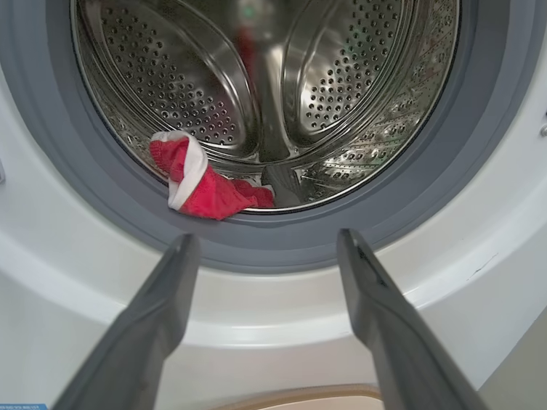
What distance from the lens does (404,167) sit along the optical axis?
308 millimetres

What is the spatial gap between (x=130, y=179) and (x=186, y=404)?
0.24 metres

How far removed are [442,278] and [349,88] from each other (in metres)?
0.35

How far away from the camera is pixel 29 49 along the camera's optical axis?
0.18 m

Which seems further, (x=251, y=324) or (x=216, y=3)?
(x=216, y=3)

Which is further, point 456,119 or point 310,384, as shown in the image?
point 310,384

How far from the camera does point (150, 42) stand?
48.8 cm

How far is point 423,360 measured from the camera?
0.07 meters

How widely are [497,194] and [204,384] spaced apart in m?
0.31

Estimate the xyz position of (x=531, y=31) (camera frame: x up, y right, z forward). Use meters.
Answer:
(0.107, 0.159, 0.207)

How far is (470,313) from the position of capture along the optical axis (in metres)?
0.35

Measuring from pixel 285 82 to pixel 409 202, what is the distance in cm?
33.3

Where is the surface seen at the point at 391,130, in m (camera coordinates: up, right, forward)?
(0.109, 0.175, 0.521)

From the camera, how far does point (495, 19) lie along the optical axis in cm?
21.5

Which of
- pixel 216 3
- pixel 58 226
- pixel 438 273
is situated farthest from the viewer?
pixel 216 3

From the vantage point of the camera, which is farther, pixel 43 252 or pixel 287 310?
pixel 287 310

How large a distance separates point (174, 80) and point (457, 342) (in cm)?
49.6

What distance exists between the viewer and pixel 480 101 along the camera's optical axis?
0.795 feet

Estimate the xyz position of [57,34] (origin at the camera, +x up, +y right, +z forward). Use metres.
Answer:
(0.093, -0.119, 0.187)

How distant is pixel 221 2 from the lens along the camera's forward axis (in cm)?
46.5

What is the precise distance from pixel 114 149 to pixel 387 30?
43.3 cm

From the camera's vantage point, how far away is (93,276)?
27.2cm

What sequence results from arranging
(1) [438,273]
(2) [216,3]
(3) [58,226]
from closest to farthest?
(3) [58,226] < (1) [438,273] < (2) [216,3]
